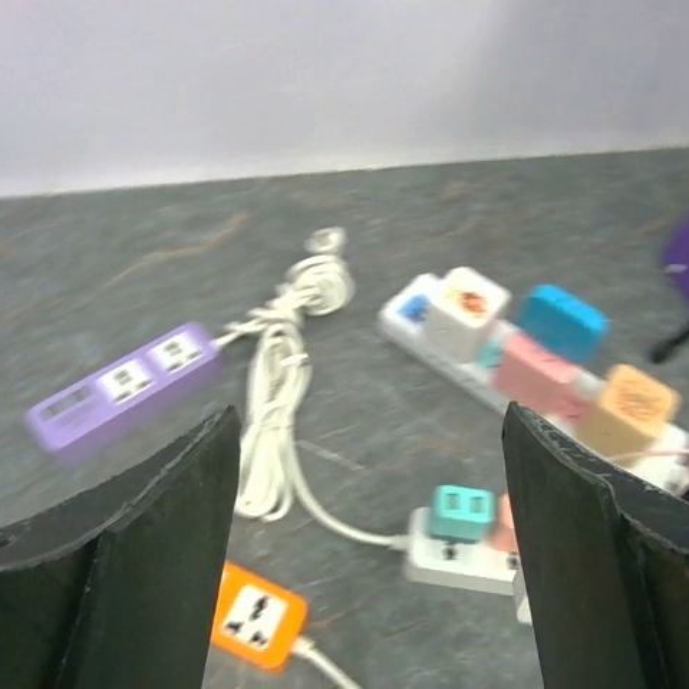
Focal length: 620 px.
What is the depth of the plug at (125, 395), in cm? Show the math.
True span ≈ 15.7 cm
Edge pixels: (39, 444), (213, 347)
Span in pixels = sqrt((213 - 39)^2 + (444 - 347)^2) = 199 px
Depth = focal length * true span / span in pixels = 620 * 15.7 / 199 = 48.9 cm
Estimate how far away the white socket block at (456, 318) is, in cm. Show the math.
True span ≈ 7.7 cm
Edge pixels: (438, 349), (483, 277)
Span in pixels = sqrt((483 - 438)^2 + (349 - 277)^2) = 85 px
Depth = focal length * true span / span in pixels = 620 * 7.7 / 85 = 56.2 cm
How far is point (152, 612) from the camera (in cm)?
8.9
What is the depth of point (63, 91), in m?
0.638
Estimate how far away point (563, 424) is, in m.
0.549
